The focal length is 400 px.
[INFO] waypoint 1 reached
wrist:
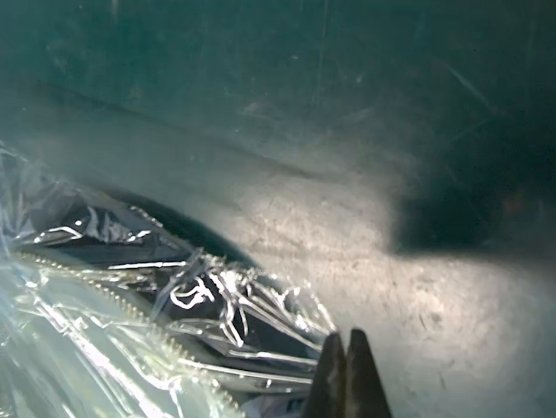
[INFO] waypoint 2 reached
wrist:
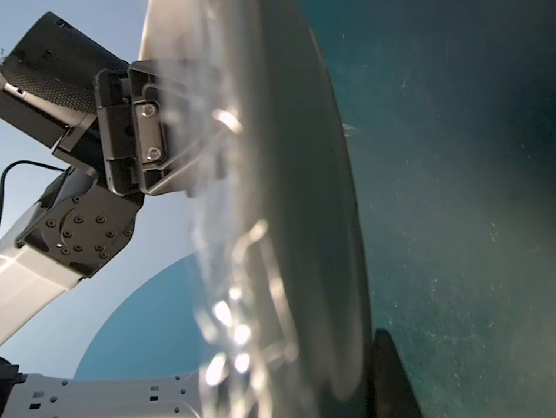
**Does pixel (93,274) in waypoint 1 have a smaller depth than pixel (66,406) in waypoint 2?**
Yep.

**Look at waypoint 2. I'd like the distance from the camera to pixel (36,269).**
13.2 inches.

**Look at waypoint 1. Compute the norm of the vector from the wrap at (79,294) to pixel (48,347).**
1.2 inches.

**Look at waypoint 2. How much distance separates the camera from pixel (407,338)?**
13.0 inches.

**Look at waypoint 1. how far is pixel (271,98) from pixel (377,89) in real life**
1.3 inches.

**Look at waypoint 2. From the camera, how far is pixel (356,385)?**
2.9 inches.

